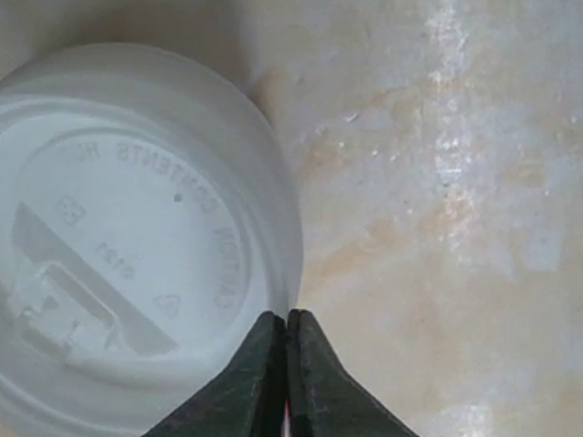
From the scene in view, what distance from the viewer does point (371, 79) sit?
0.196 m

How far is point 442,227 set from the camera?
0.215 metres

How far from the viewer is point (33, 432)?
176mm

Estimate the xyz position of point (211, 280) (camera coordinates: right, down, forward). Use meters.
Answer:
(-0.018, 0.014, 0.164)

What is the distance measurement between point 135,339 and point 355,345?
3.42 inches

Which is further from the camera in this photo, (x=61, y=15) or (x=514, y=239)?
(x=514, y=239)

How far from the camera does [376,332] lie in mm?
231

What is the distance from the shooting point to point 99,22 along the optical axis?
0.189m

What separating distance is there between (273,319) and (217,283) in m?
0.030

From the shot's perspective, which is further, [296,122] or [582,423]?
[582,423]

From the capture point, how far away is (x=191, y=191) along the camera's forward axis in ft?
0.519

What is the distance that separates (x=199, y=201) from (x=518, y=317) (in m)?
0.123

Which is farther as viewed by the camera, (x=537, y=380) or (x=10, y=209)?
(x=537, y=380)

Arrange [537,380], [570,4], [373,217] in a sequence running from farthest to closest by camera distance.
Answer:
1. [537,380]
2. [373,217]
3. [570,4]

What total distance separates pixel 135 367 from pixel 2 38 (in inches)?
3.70

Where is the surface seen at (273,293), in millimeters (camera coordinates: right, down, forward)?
(-4, 17, 157)

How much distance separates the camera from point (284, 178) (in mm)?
193

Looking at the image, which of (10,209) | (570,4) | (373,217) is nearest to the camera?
(10,209)

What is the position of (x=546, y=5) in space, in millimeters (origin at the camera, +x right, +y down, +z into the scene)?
(68, -57, 188)

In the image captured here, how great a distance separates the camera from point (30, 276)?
16.8 centimetres

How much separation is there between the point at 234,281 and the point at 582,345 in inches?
5.34

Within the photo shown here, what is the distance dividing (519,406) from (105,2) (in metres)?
0.187

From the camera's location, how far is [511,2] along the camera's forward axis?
0.187 meters
